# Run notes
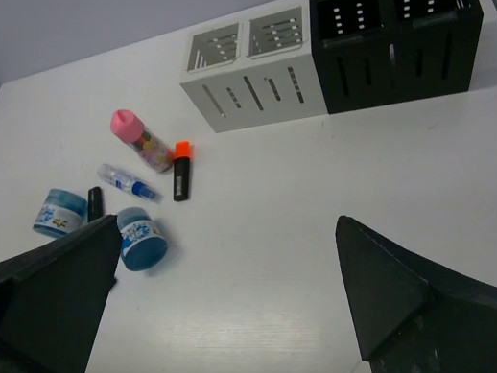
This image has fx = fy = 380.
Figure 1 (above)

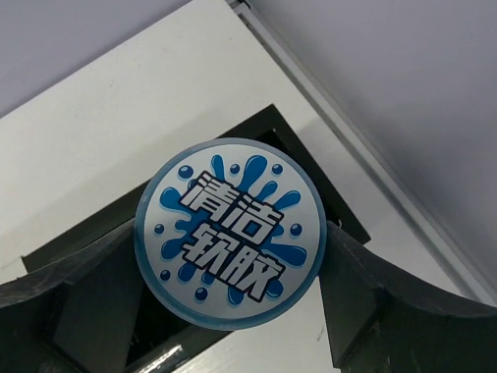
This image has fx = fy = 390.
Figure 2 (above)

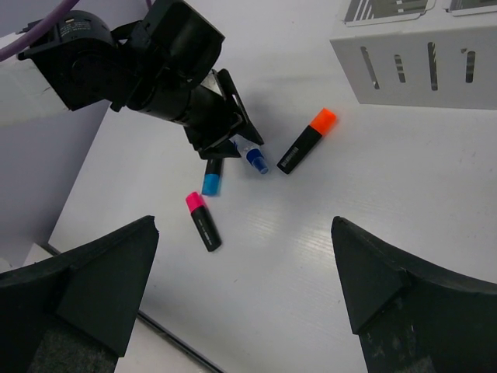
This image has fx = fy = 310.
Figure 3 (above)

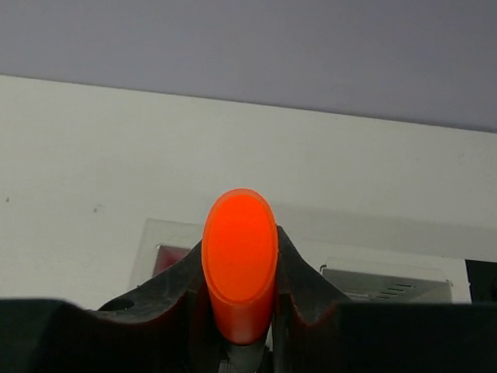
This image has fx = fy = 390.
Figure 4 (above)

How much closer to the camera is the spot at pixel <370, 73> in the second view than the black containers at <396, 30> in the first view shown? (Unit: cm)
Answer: 8.5cm.
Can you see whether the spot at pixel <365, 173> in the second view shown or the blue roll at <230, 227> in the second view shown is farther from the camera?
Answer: The spot at pixel <365, 173> in the second view shown.
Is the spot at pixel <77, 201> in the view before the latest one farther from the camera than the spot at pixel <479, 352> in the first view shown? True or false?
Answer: True.
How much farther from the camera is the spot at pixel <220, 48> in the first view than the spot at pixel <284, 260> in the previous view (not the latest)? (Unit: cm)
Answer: 18.2cm.
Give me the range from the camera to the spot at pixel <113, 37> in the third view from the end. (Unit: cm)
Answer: 41.7cm.
